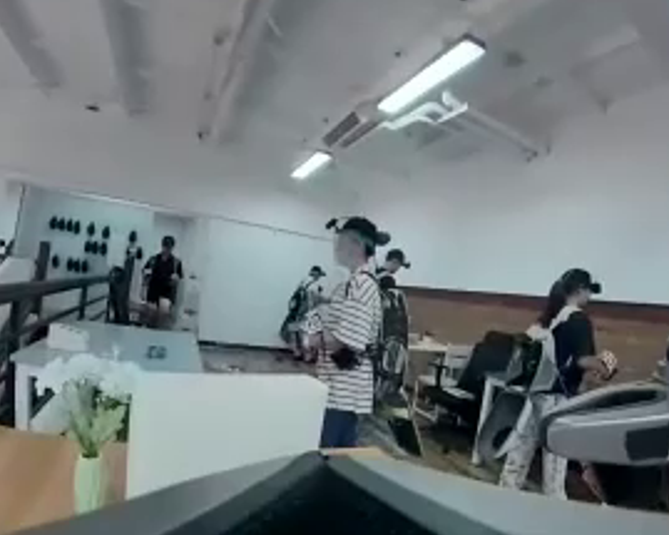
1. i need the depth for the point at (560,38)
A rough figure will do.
Close to 8 ft.
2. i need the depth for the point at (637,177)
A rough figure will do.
Close to 8 ft.
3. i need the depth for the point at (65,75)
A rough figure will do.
Close to 14 ft.
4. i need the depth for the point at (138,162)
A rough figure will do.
Close to 18 ft.
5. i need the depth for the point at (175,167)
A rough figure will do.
Close to 19 ft.
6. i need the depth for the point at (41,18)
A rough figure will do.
Close to 10 ft.
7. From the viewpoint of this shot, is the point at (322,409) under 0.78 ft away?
Nope
